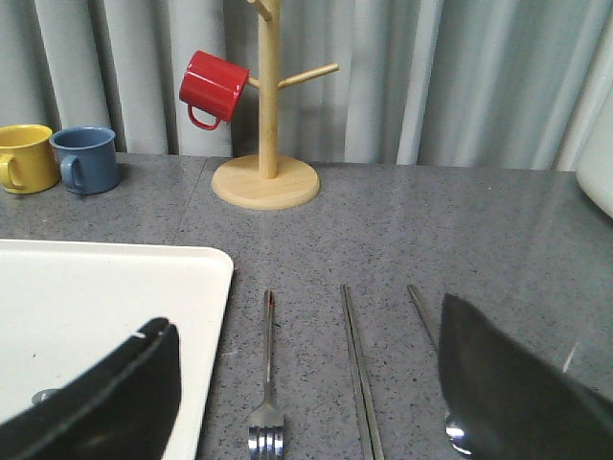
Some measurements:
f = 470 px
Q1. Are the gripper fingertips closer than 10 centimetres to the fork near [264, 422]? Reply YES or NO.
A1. NO.

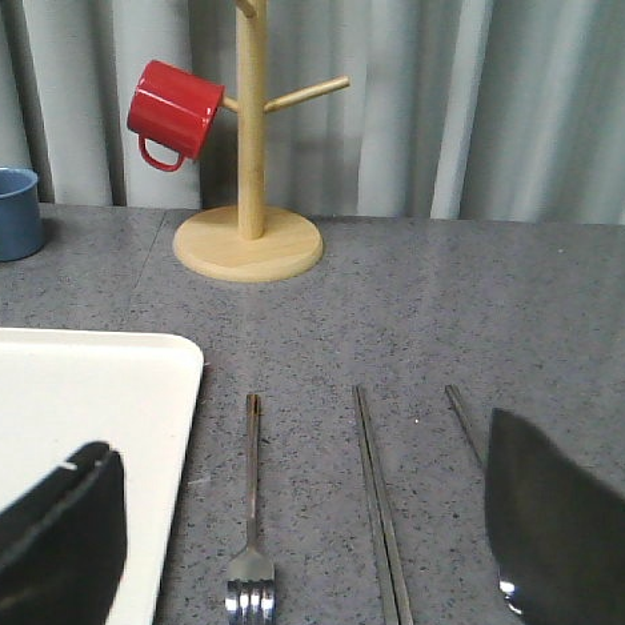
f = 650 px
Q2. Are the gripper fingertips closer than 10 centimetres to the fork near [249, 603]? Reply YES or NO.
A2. NO.

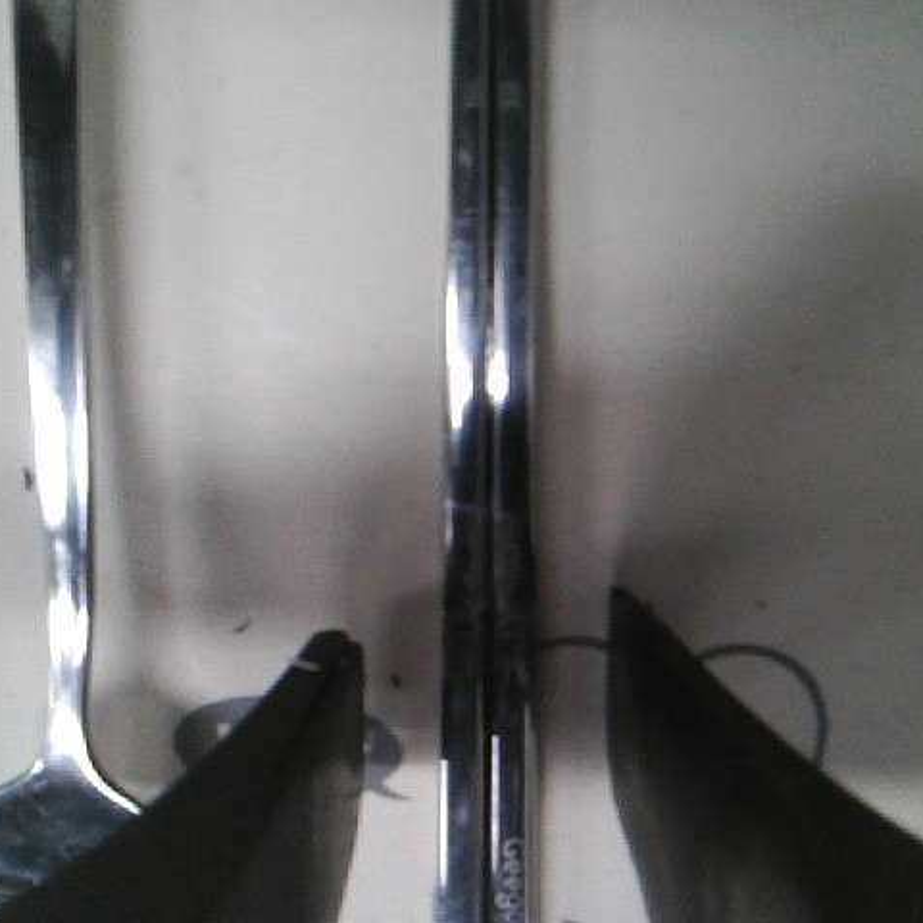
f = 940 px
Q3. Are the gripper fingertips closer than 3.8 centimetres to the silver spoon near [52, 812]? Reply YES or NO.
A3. NO.

